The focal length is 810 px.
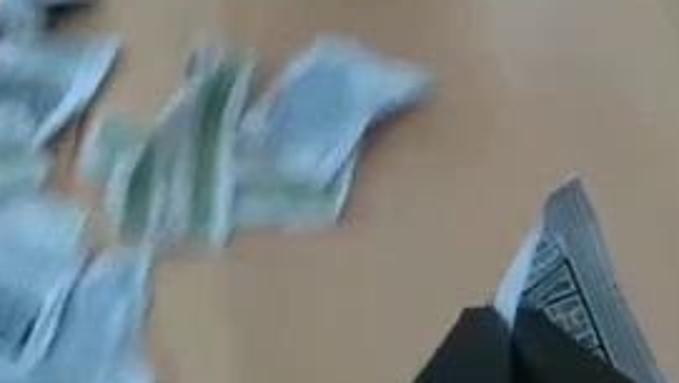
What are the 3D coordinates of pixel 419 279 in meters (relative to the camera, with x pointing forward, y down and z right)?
(0.217, 0.024, 0.022)

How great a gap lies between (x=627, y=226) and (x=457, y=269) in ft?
0.153

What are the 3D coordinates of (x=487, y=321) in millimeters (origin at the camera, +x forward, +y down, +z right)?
(97, 16, 18)

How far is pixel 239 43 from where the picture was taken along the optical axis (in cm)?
28.9

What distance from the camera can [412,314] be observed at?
0.691 feet

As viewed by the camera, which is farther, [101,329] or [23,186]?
[23,186]

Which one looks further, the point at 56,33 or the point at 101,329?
the point at 56,33

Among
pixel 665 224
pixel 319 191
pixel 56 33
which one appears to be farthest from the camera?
pixel 56 33

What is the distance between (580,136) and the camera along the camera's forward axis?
232 mm

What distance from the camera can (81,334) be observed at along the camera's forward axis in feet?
0.733

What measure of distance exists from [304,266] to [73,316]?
64 millimetres

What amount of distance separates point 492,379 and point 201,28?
0.794ft

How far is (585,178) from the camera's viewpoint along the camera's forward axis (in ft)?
0.729

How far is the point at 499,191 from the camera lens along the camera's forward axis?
228 mm

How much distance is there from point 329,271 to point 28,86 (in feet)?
0.444

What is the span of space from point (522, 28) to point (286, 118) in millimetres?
82

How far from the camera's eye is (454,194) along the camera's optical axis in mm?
231

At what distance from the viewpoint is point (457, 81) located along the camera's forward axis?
0.256 meters

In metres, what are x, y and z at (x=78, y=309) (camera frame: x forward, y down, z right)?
(0.230, 0.033, -0.071)

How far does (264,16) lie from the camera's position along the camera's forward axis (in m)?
0.296

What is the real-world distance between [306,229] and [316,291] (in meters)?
0.021

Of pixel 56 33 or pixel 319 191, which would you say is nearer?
pixel 319 191

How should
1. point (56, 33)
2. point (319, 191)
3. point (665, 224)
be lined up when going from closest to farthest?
point (665, 224), point (319, 191), point (56, 33)
